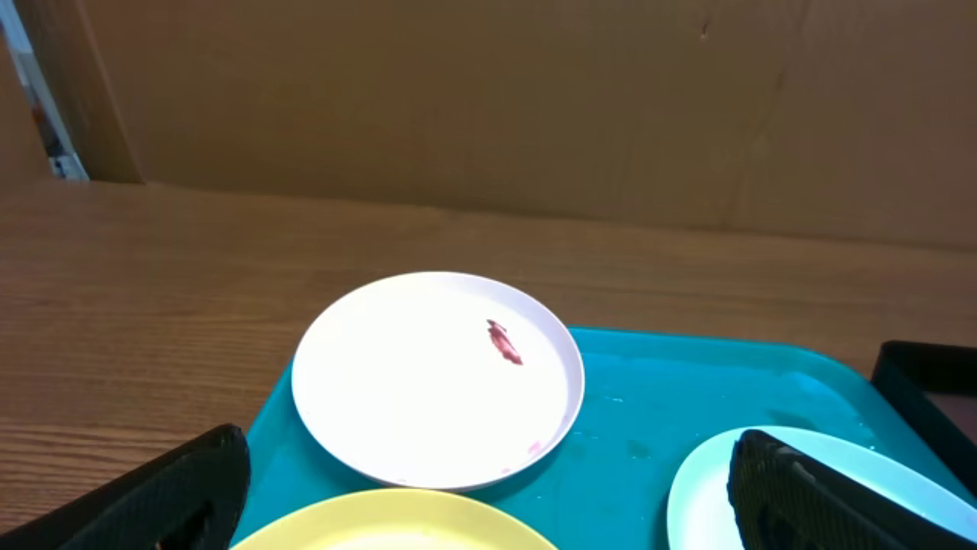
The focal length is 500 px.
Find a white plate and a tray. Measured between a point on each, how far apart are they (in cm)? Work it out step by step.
White plate: pixel (438, 379), depth ≈ 33.9 cm
Tray: pixel (670, 401), depth ≈ 34.2 cm
Difference across the image ≈ 16.1 cm
Depth difference = 34.2 - 33.9 = 0.3 cm
Straight-line distance = sqrt(difference across the image^2 + depth difference^2) = sqrt(16.1^2 + 0.3^2) = 16.1 cm
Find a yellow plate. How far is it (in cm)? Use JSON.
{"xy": [396, 524], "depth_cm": 24.0}
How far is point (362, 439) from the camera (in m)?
0.289
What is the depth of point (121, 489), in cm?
6.7
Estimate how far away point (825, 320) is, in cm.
45.0
